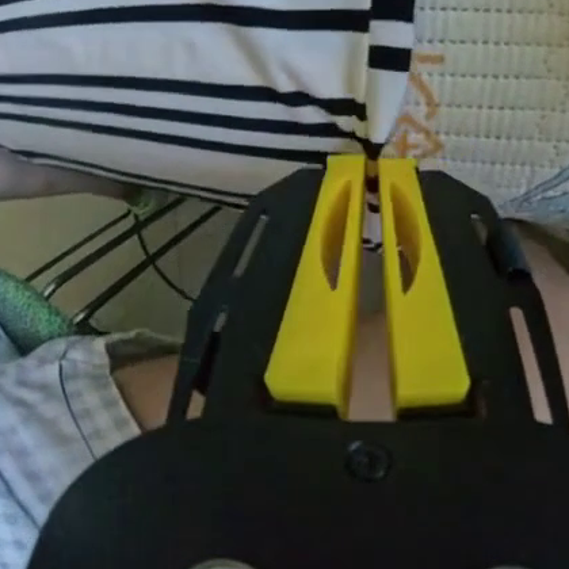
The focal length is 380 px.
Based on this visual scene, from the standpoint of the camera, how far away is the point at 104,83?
0.581ft

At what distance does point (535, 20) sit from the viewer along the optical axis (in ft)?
0.298

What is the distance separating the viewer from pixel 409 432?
0.055 m

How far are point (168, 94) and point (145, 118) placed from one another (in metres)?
0.024

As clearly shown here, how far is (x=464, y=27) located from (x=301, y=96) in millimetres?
73

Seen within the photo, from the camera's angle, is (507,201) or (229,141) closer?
(507,201)

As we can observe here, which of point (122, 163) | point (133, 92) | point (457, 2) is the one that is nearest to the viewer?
point (457, 2)

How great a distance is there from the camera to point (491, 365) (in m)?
0.063

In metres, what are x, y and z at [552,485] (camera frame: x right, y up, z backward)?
(0.035, -0.032, -0.044)

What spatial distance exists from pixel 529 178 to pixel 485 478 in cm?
13.1

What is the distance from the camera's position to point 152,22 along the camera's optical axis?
0.483ft

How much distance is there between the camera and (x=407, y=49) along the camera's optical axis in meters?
0.116

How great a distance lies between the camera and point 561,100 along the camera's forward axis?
0.103 meters

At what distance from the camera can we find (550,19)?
3.47 inches

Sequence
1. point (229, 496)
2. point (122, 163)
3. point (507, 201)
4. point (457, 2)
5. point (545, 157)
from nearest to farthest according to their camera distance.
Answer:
point (229, 496)
point (457, 2)
point (545, 157)
point (507, 201)
point (122, 163)

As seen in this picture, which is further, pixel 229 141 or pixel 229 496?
pixel 229 141

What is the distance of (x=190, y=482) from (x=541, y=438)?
0.052 m

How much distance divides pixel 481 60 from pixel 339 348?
11.4 cm

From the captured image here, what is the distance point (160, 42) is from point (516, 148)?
0.549ft

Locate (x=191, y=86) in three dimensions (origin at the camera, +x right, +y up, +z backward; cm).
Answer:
(-4.8, 8.9, -16.2)

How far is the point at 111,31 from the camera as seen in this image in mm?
156

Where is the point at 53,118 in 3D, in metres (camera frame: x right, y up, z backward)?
(-0.153, 0.091, -0.210)

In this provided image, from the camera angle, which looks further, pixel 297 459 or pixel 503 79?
pixel 503 79
